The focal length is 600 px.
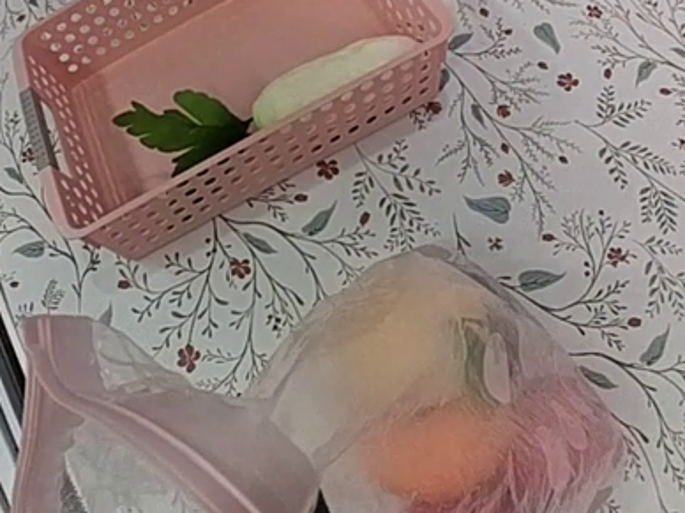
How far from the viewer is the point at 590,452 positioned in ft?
1.015

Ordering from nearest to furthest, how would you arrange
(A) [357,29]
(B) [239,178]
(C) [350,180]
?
(B) [239,178] → (C) [350,180] → (A) [357,29]

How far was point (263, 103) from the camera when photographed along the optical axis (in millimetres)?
399

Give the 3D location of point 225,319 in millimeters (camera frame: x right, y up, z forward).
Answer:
(-81, -45, 411)

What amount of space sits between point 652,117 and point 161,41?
41.8cm

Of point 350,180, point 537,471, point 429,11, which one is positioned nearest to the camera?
point 537,471

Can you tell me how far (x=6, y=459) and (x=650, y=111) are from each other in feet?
1.840

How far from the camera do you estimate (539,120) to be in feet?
1.401

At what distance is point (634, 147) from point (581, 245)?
0.301 ft

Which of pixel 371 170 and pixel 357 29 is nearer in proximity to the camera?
pixel 371 170

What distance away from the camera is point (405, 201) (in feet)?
1.381

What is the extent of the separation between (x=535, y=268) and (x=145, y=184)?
29.7 cm

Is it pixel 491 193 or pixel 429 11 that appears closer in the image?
pixel 429 11

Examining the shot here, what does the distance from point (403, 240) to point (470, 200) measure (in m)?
0.056

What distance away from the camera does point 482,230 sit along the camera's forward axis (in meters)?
0.407

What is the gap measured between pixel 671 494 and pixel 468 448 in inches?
6.79

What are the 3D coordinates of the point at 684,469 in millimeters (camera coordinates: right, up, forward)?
(226, -144, 340)

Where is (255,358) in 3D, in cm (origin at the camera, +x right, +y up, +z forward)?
(-5.8, -6.9, 39.9)

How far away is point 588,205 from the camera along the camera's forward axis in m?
0.403

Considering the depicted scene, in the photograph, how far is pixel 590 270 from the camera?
1.277ft

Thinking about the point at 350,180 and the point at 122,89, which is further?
the point at 122,89

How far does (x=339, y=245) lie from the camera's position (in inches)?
16.42

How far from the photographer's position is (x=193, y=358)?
40.5 cm
